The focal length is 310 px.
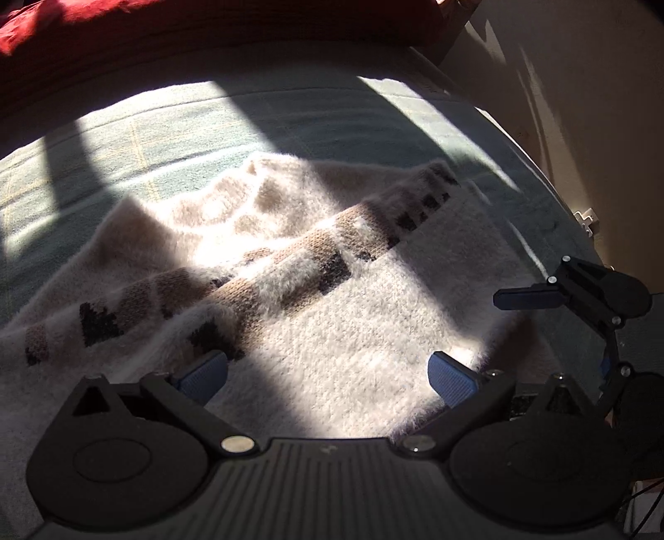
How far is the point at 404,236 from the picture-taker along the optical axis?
0.794 ft

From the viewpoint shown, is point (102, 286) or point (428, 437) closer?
point (428, 437)

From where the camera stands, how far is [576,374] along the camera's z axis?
29.0 cm

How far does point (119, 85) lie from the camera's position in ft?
0.911

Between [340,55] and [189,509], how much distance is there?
63.7cm

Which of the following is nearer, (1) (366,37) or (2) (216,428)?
(2) (216,428)

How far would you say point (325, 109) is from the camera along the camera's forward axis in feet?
1.156

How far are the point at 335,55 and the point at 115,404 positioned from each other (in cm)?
60.5

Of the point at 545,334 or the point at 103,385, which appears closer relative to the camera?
the point at 103,385

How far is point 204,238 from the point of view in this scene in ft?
0.685

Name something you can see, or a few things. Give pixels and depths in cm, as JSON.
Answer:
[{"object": "bed", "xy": [208, 125], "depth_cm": 28.2}, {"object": "fuzzy white sweater", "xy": [332, 332], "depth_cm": 18.7}]

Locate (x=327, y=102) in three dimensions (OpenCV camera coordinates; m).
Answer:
(-0.002, -0.235, 0.361)

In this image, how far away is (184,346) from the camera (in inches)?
5.98

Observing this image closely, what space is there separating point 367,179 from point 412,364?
0.173 m

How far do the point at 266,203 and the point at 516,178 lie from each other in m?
0.467

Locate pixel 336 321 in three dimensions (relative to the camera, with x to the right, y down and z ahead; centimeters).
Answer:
(0.5, 2.6, 19.1)

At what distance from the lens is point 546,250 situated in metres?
0.384

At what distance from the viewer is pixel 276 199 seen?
0.748ft
